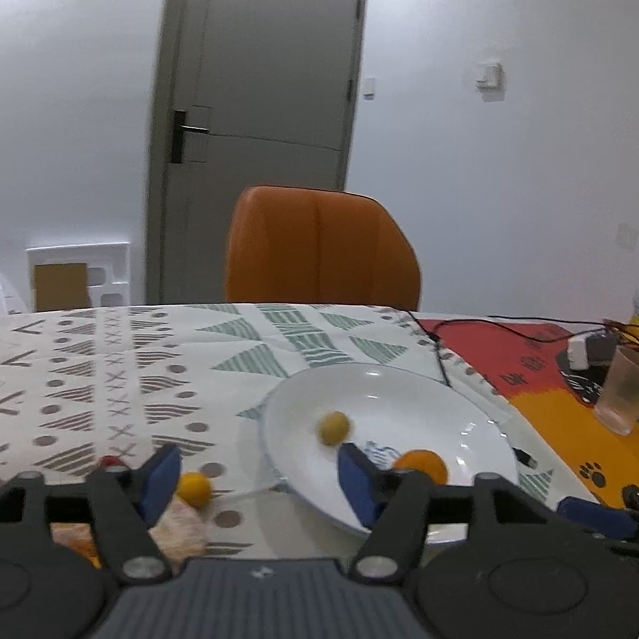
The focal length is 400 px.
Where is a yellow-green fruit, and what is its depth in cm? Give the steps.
Pixel: (334, 428)
Edges: (319, 439), (348, 418)
Size in the image = sqrt((348 - 319)^2 + (439 - 418)^2) = 36 px
Physical size: about 2.9 cm
Depth = focal length * physical size / size in the image = 400 * 2.9 / 36 = 32.2 cm
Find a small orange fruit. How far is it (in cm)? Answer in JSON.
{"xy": [420, 459], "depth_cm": 26.2}
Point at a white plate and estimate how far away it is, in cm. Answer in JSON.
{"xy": [397, 411], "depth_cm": 35.6}
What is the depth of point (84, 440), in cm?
28.9
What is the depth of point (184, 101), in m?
1.40
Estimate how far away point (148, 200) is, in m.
1.57
